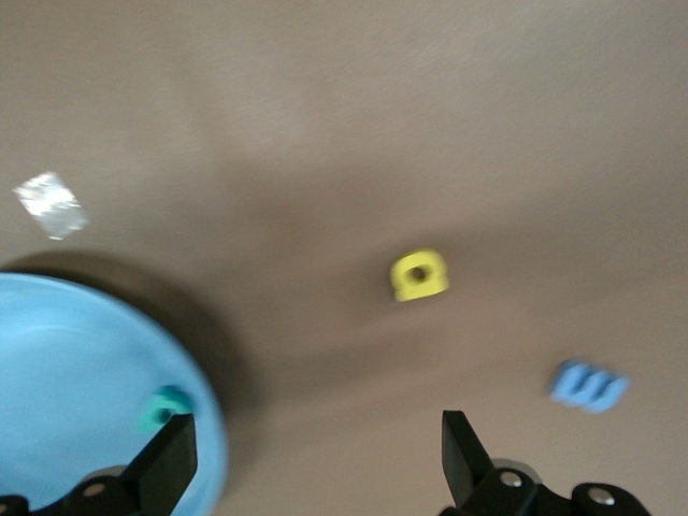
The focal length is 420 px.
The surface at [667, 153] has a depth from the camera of 20.5 cm.
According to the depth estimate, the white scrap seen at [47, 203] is 21.5 cm from the camera.
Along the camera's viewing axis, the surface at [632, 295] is 22.9 cm out.
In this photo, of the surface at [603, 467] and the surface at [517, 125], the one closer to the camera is the surface at [517, 125].
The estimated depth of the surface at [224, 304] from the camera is 23.2 cm.
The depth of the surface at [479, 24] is 18.9 cm.
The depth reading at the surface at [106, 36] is 19.1 cm.
